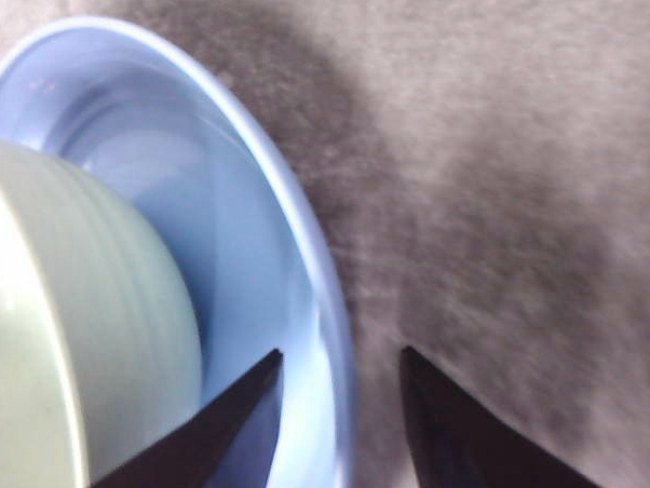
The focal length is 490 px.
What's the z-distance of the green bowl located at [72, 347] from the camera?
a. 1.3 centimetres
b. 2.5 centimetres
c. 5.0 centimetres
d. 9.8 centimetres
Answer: d. 9.8 centimetres
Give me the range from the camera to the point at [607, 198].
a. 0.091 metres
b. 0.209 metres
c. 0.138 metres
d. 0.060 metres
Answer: a. 0.091 metres
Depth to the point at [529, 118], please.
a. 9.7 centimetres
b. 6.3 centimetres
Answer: a. 9.7 centimetres
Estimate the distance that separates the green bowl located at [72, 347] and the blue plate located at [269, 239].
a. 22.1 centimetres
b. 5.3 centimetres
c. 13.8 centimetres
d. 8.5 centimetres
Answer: b. 5.3 centimetres
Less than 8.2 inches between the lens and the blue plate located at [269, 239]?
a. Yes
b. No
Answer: a. Yes
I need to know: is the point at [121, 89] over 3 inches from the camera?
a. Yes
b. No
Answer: a. Yes
